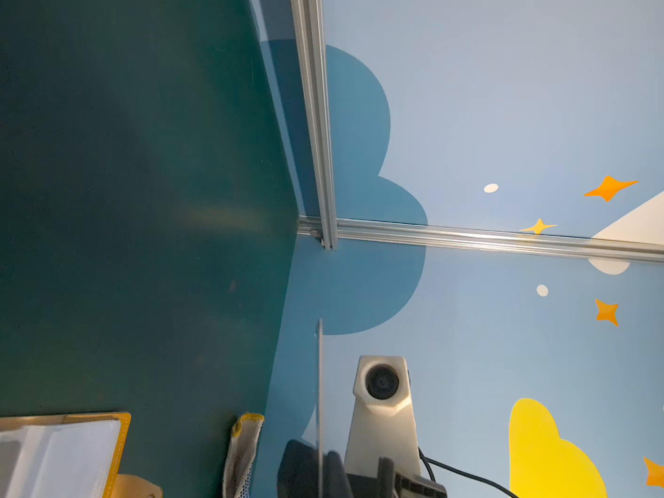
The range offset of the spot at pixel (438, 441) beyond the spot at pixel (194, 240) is 318 mm.
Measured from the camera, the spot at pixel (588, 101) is 483 mm away.
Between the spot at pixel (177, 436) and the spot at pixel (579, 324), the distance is 821 mm.
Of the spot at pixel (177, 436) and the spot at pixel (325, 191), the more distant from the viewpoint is the spot at pixel (325, 191).
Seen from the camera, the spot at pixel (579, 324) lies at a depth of 714 mm.
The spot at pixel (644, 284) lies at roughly 745 mm from the camera.
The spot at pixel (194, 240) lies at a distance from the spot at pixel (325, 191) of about 356 mm.
